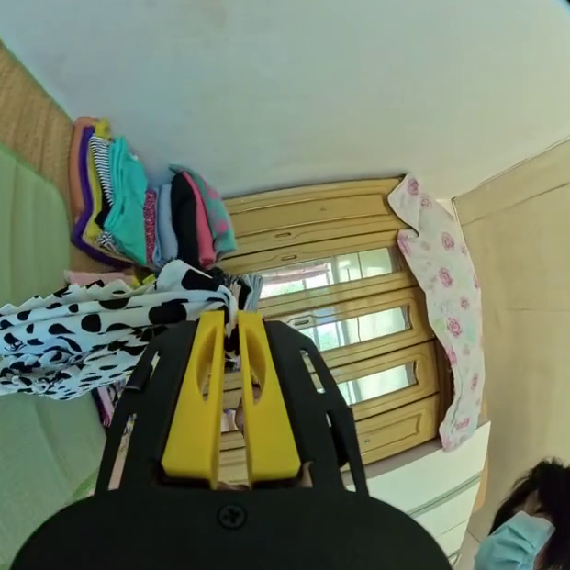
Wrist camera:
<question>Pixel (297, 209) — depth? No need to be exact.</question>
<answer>Maybe 8 feet.</answer>
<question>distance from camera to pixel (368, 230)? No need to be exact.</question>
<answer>It's about 8 feet away.</answer>
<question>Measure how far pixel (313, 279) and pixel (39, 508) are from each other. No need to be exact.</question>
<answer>8 feet or so.</answer>
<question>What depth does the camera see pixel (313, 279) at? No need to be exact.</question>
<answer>About 8 feet from the camera.</answer>
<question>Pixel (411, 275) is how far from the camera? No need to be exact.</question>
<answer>Looks like 8 feet.</answer>
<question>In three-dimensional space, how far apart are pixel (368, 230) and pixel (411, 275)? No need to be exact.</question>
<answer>The distance is about 2 feet.</answer>
